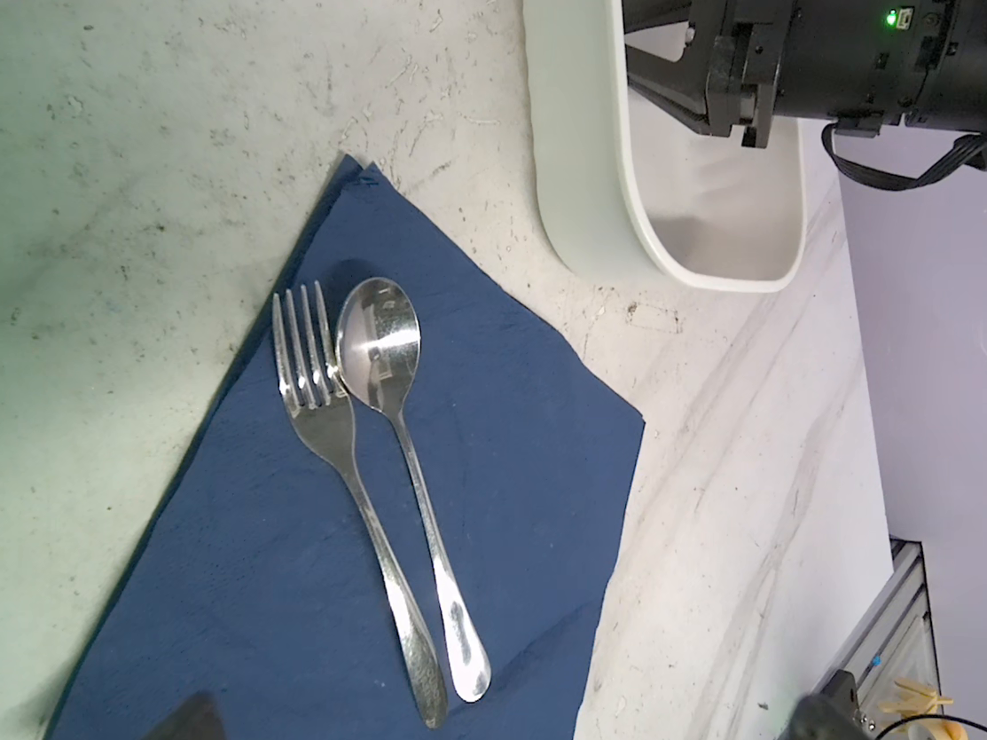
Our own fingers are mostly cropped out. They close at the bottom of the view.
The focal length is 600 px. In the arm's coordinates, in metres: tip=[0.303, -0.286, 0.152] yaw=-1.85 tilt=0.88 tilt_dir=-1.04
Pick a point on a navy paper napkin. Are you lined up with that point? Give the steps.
Navy paper napkin: at (247, 613)
Going straight down, the gripper lands at: (246, 602)
Gap right in the image ≈ 0.000 m
Gap up in the image ≈ -0.003 m
Image right, in the arm's axes = (cos(yaw), sin(yaw)) = (cos(-1.85), sin(-1.85)) = (-0.276, -0.961)
Image up, in the arm's axes = (-sin(yaw), cos(yaw)) = (0.961, -0.276)
Move = gap right × image right + gap up × image up = 0.000 × (-0.276, -0.961) + (-0.003) × (0.961, -0.276) = (-0.003, 0.001) m
Goal = tip + move = (0.303, -0.286) + (-0.003, 0.001) = (0.300, -0.285) m
Distance to move = √((-0.003)² + 0.001²) = 0.003 m
Lined up (within 0.02 m)? 0.003 < 0.02, so yes
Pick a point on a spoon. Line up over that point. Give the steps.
Spoon: at (378, 318)
Going straight down, the gripper lands at: (246, 602)
Gap right in the image ≈ 0.035 m
Gap up in the image ≈ 0.090 m
Image right, in the arm's axes = (cos(yaw), sin(yaw)) = (cos(-1.85), sin(-1.85)) = (-0.276, -0.961)
Image up, in the arm's axes = (-sin(yaw), cos(yaw)) = (0.961, -0.276)
Move = gap right × image right + gap up × image up = 0.035 × (-0.276, -0.961) + 0.090 × (0.961, -0.276) = (0.077, -0.058) m
Goal = tip + move = (0.303, -0.286) + (0.077, -0.058) = (0.380, -0.344) m
Distance to move = √(0.077² + (-0.058)²) = 0.096 m
Lined up before the move (within 0.02 m)? 0.096 ≥ 0.02, so no
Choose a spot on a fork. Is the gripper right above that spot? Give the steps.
Fork: at (312, 391)
Going straight down, the gripper lands at: (246, 602)
Gap right in the image ≈ 0.017 m
Gap up in the image ≈ 0.065 m
Image right, in the arm's axes = (cos(yaw), sin(yaw)) = (cos(-1.85), sin(-1.85)) = (-0.276, -0.961)
Image up, in the arm's axes = (-sin(yaw), cos(yaw)) = (0.961, -0.276)
Move = gap right × image right + gap up × image up = 0.017 × (-0.276, -0.961) + 0.065 × (0.961, -0.276) = (0.058, -0.034) m
Goal = tip + move = (0.303, -0.286) + (0.058, -0.034) = (0.361, -0.320) m
Distance to move = √(0.058² + (-0.034)²) = 0.067 m
Lined up (within 0.02 m)? 0.067 ≥ 0.02, so no
